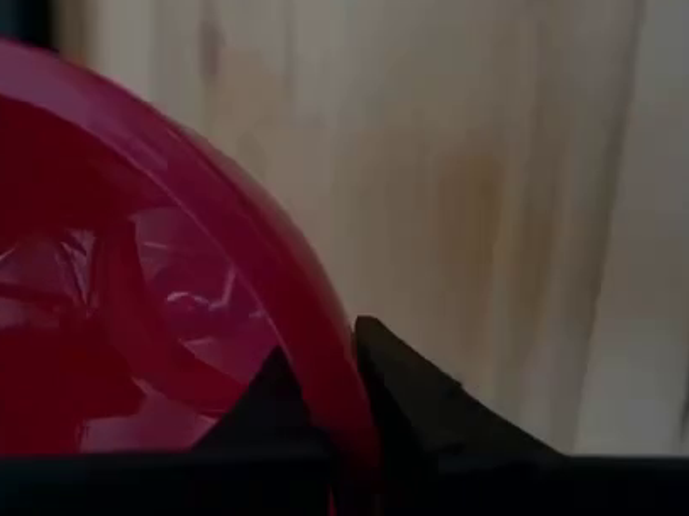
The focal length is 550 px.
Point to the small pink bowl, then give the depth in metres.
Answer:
(16, 278), 0.123 metres

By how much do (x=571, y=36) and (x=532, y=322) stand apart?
2.70 inches

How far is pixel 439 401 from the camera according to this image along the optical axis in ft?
0.234

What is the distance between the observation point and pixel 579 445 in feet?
0.471

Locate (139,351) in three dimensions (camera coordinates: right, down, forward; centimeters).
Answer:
(-4.9, 2.2, 12.8)

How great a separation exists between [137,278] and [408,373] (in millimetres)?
72

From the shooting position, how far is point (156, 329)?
126mm

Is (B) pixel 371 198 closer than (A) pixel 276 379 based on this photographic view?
No

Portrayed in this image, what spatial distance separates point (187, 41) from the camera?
0.550ft

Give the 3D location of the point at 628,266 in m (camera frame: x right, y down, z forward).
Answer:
(0.066, 0.002, 0.131)

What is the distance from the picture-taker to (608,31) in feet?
0.407

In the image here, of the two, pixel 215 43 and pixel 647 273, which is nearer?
pixel 647 273

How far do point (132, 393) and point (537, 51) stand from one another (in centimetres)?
12.6

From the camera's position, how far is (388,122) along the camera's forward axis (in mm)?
148

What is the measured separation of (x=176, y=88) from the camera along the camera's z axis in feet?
0.565

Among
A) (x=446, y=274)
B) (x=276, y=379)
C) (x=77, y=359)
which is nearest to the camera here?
(x=276, y=379)

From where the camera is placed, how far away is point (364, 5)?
14.4cm

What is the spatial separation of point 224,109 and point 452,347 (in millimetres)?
98
